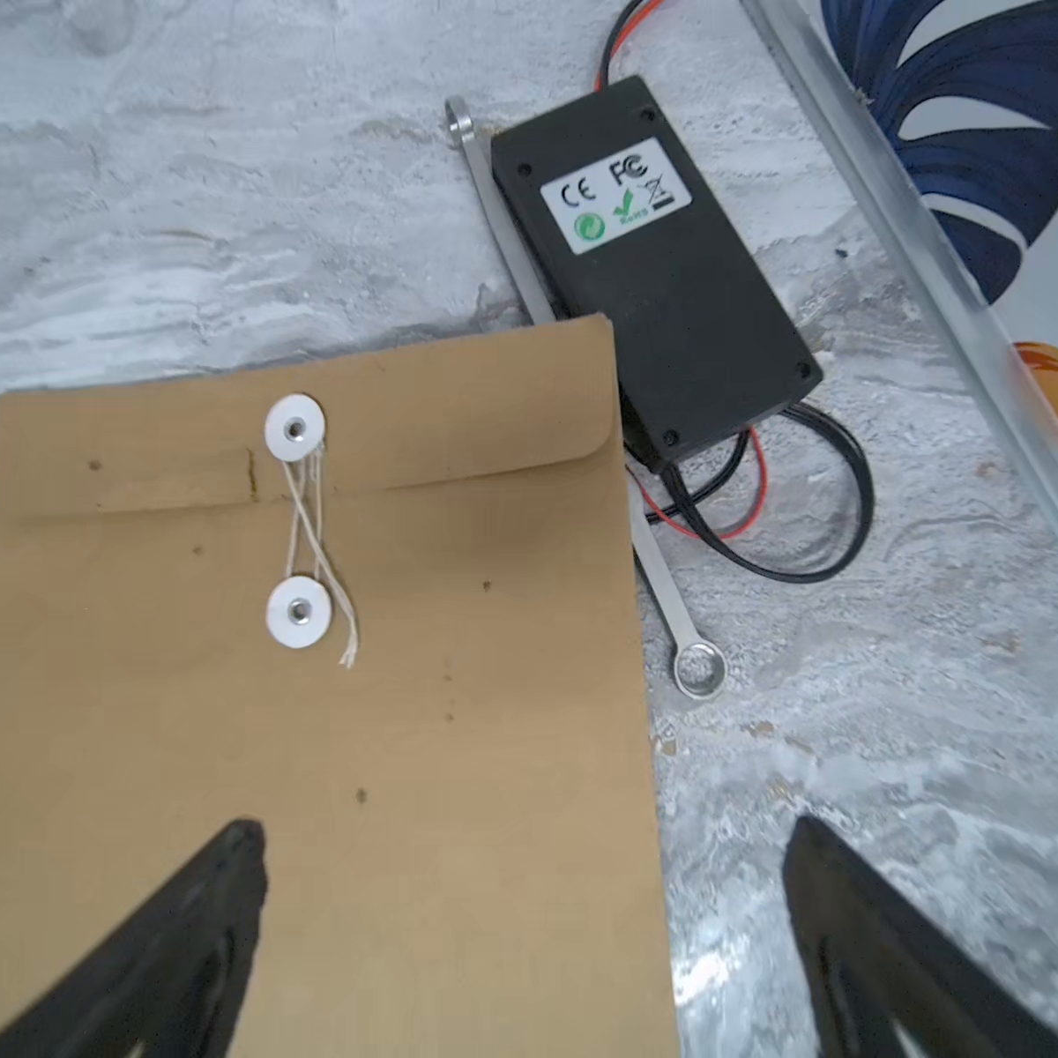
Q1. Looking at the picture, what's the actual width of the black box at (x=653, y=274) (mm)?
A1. ~75 mm

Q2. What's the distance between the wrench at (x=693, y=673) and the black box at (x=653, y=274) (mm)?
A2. ~141 mm

